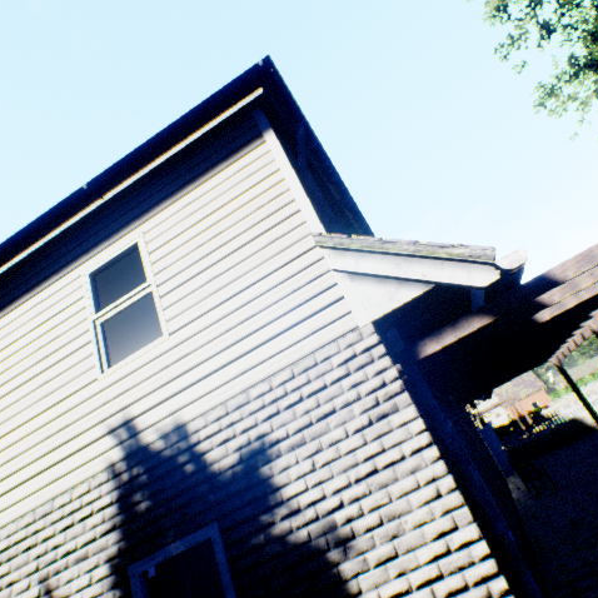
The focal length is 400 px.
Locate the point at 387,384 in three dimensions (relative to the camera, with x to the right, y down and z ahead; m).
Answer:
(0.79, 0.74, 3.51)

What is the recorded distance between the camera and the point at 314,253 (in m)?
4.18

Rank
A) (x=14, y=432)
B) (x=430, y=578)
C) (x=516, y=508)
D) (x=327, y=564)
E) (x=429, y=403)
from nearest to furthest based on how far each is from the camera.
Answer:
(x=430, y=578), (x=327, y=564), (x=429, y=403), (x=14, y=432), (x=516, y=508)

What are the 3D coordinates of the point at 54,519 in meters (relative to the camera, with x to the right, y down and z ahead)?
(-2.56, 2.32, 4.60)

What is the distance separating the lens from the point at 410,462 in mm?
3261

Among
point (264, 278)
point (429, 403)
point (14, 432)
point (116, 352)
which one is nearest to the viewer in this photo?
point (429, 403)

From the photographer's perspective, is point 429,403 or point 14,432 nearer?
point 429,403

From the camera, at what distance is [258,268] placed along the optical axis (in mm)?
4423

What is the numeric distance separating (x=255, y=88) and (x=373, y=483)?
4531 mm

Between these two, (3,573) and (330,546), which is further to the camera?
(3,573)

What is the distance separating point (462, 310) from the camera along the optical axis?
4663mm

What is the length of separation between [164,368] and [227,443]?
1150 millimetres

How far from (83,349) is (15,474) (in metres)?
1.55

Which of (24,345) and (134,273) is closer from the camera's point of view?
(24,345)

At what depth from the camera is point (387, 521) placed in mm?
3224

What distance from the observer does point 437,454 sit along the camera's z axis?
319 cm

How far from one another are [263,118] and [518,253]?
138 inches

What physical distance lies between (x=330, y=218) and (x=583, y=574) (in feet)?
20.3

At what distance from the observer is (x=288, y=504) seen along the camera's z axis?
11.8ft

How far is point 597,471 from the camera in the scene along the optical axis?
10701mm

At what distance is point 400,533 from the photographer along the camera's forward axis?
10.4 feet

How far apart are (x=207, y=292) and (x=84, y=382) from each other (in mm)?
1855

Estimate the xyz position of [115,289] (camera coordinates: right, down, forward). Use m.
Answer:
(-3.14, -0.19, 7.23)
